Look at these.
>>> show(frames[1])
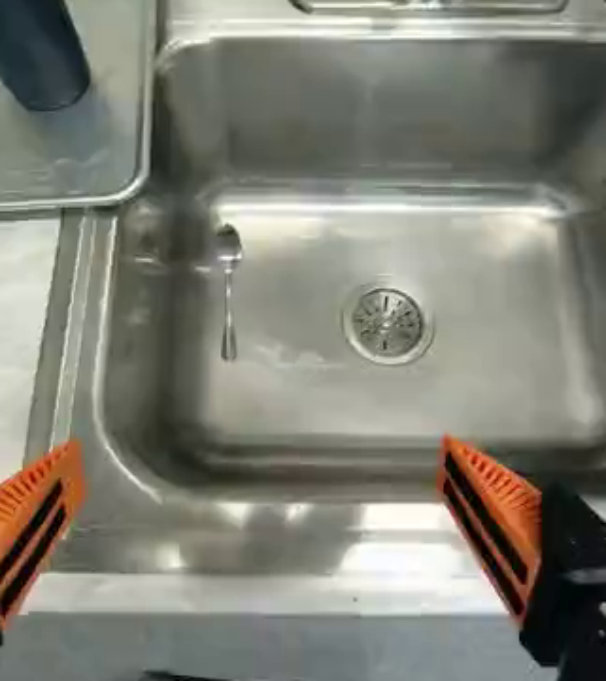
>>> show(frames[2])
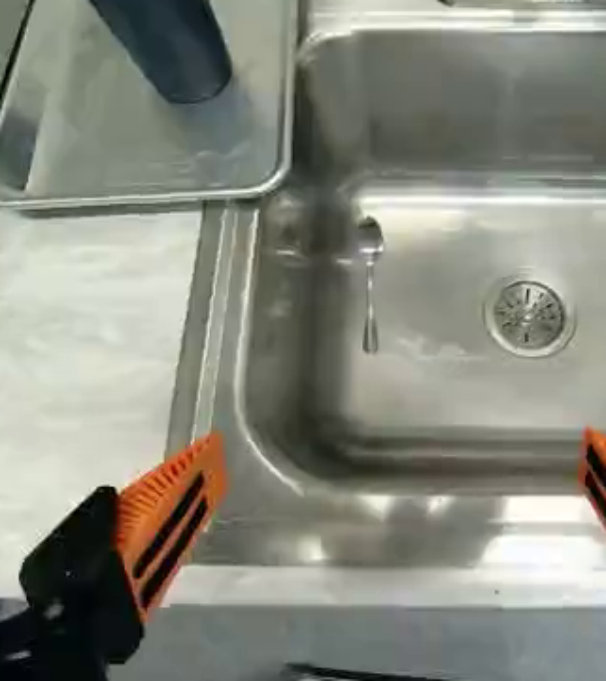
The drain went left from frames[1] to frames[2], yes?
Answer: No
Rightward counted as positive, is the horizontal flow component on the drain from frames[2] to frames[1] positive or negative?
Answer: Negative
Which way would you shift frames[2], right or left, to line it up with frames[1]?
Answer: Left
